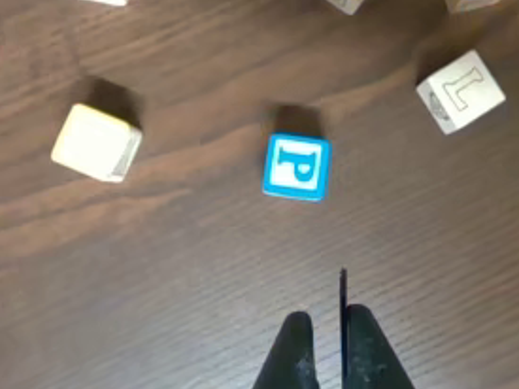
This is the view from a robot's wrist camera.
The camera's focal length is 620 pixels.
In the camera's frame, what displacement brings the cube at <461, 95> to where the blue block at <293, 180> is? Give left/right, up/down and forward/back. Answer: 0.085 m left, 0.043 m down and 0.009 m back.
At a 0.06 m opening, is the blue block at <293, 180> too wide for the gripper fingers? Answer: No.
